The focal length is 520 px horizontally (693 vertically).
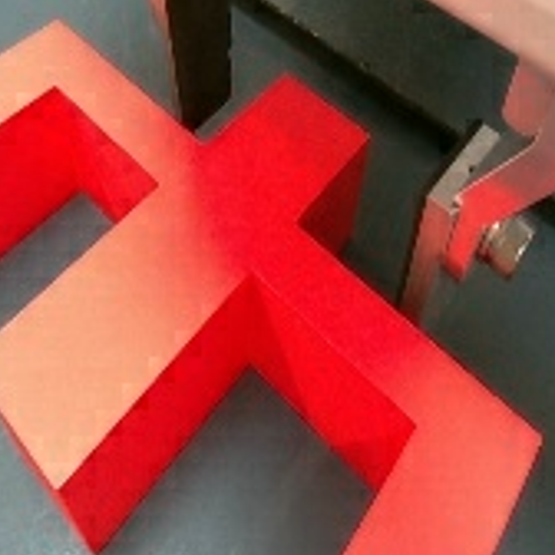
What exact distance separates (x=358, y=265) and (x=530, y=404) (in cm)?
5.5

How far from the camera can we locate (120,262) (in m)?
0.11

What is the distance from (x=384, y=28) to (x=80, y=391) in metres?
0.14

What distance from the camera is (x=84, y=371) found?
0.10 metres

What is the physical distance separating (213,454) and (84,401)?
0.04 meters

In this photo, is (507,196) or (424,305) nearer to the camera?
(507,196)

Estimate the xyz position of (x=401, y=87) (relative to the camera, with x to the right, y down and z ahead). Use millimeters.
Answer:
(44, -50, 184)

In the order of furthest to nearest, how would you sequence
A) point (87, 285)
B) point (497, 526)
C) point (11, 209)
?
point (11, 209) → point (87, 285) → point (497, 526)

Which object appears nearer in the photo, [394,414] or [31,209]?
[394,414]

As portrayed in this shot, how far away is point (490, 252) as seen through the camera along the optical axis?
0.374ft

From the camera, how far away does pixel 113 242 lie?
0.384 ft

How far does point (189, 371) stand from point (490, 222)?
0.07 metres

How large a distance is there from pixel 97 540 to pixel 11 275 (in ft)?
0.23

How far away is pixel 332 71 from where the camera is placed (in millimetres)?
202

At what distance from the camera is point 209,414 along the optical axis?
0.13 meters

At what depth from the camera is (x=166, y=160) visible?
0.13m

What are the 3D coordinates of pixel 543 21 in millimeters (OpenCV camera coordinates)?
(31, -23, 61)

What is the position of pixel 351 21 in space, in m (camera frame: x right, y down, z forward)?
(0.027, -0.070, 0.191)

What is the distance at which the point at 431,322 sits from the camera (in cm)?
14.4

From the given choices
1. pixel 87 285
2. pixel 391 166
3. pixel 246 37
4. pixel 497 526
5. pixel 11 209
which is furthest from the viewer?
pixel 246 37

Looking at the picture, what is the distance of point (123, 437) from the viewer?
0.10 m

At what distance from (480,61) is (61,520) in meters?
0.16

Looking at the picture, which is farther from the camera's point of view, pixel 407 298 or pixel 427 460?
pixel 407 298
